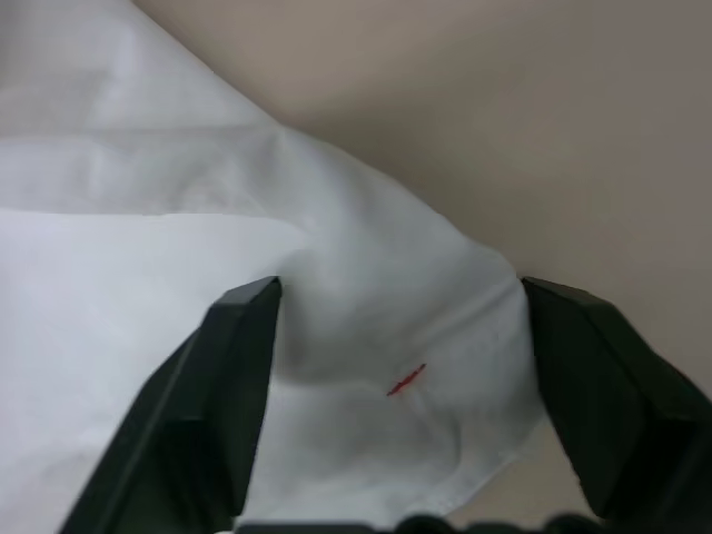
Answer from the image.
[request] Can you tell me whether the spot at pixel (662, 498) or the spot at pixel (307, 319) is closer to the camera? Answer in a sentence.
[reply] Looking at the spot at pixel (662, 498) and the spot at pixel (307, 319), the camera sits closer to the spot at pixel (662, 498).
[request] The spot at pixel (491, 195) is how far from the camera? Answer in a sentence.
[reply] The depth of the spot at pixel (491, 195) is 3.7 inches.
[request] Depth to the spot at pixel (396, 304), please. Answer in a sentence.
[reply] The distance from the camera to the spot at pixel (396, 304) is 3.6 inches.
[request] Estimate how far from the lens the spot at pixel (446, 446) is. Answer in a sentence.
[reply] In camera coordinates, the spot at pixel (446, 446) has a depth of 3.9 inches.
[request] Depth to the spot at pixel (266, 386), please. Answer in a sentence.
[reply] The camera's distance to the spot at pixel (266, 386) comes out to 3.5 inches.
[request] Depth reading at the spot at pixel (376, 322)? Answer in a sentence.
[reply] Along the camera's viewing axis, the spot at pixel (376, 322) is 3.7 inches out.
